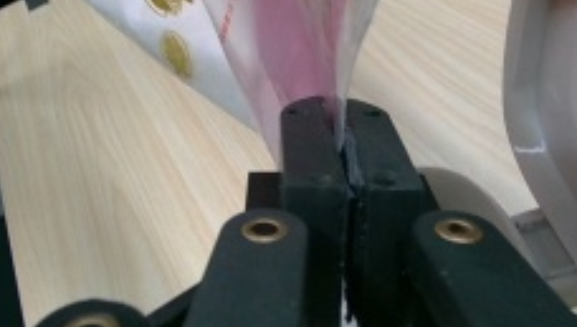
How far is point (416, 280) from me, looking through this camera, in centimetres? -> 7.3 centimeters from the camera.
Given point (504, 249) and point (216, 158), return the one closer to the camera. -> Going with point (504, 249).
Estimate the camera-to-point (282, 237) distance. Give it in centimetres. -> I'd say 7.2 centimeters.
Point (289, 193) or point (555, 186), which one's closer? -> Point (289, 193).
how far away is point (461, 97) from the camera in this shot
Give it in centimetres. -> Point (461, 97) sits about 31.6 centimeters away.
